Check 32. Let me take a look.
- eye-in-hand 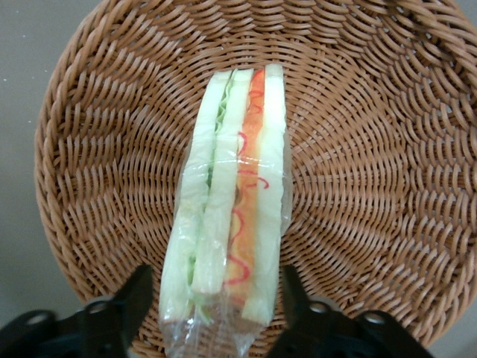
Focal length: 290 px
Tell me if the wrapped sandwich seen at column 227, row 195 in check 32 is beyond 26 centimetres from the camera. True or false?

false

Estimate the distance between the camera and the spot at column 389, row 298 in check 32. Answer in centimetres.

20.5

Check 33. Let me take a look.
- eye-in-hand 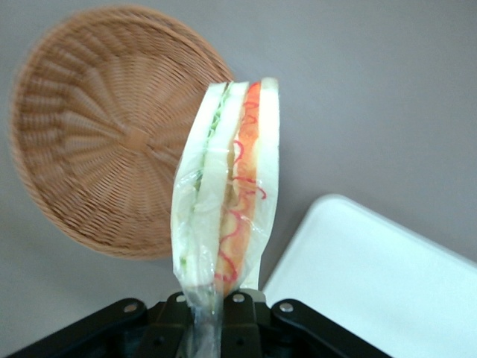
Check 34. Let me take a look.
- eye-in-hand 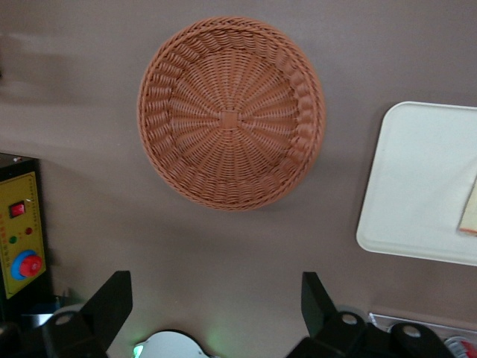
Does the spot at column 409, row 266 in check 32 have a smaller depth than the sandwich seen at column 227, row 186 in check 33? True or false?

false

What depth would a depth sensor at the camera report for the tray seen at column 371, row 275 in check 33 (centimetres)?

39.7

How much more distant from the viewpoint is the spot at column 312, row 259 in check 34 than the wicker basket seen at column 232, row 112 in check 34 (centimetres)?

8.0

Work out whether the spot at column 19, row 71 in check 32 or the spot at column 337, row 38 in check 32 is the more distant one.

spot at column 19, row 71 in check 32

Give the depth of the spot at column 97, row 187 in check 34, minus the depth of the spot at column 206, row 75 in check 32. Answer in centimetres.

36.9

